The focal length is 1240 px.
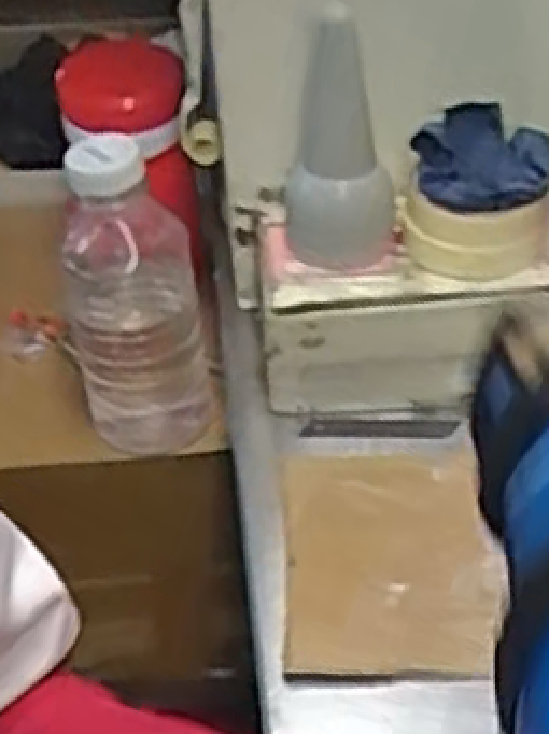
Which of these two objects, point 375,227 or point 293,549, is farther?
point 375,227

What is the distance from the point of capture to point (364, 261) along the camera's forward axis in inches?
31.94

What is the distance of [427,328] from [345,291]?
5.6cm

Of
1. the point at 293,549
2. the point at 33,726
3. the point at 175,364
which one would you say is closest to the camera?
the point at 33,726

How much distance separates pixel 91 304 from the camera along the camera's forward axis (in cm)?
84.4

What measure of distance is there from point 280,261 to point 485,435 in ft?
1.932

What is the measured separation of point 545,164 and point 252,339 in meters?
0.251

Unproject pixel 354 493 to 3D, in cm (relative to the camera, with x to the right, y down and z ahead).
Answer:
(4.9, 7.7, 75.6)

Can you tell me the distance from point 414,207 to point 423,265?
0.119 feet

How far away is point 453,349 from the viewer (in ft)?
2.552

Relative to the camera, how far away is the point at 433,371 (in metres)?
0.789

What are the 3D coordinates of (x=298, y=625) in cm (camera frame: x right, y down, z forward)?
(1.4, 14.5, 69.1)

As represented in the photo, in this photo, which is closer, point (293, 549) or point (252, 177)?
point (293, 549)

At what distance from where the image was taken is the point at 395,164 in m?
0.820

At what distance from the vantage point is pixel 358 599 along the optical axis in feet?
2.279

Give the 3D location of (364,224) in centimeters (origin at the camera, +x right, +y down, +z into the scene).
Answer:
(5.6, -8.7, 79.5)

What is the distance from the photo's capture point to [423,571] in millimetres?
702

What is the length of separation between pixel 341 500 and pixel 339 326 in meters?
0.112

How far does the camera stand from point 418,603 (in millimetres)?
685

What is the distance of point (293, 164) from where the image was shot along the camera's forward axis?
81.0cm

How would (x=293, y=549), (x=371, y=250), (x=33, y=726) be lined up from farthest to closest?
(x=371, y=250), (x=293, y=549), (x=33, y=726)

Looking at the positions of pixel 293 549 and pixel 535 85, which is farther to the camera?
pixel 535 85

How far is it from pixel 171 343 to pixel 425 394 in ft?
0.693
